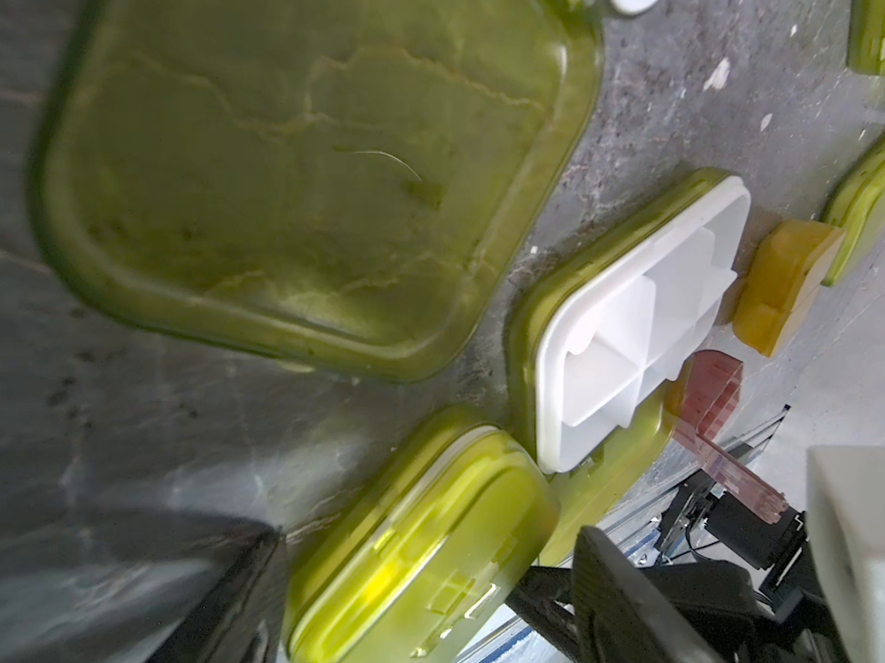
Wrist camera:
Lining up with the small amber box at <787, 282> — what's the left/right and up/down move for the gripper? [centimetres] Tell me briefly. 17.3 cm right and 0.8 cm up.
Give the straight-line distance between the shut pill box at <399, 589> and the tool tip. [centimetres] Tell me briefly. 0.9 cm.
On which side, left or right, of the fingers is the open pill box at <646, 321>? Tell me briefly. Going by the photo, right.
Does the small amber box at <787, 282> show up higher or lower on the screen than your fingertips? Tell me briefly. In the picture, the small amber box at <787, 282> appears higher than the fingertips.
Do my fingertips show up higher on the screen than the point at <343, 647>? Yes.
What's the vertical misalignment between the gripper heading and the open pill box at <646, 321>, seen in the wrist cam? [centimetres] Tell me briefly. Estimate: 3.2 cm up.
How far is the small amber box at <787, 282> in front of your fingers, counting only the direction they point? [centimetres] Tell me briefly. 12.9 cm from the fingertips.
